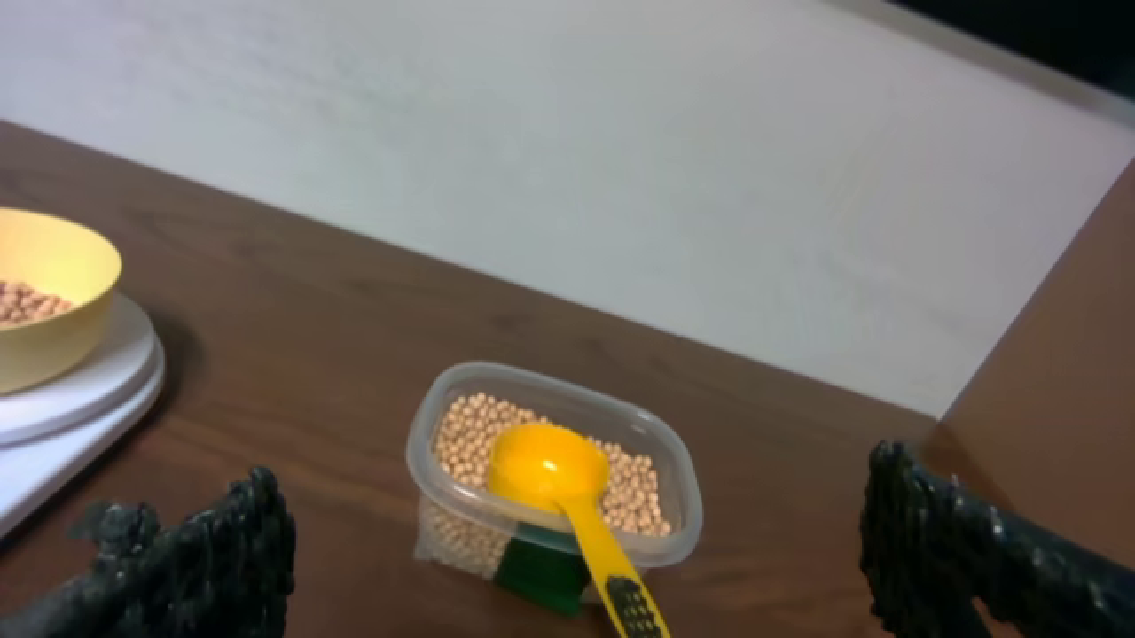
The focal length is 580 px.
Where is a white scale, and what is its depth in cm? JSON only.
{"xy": [64, 417], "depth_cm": 27.3}
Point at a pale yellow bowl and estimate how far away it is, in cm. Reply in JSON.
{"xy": [61, 257], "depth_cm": 32.1}
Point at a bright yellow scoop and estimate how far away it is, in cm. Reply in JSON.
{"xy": [545, 466], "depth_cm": 32.1}
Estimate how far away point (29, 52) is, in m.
0.543
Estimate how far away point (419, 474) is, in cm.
27.6
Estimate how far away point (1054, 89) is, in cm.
56.0
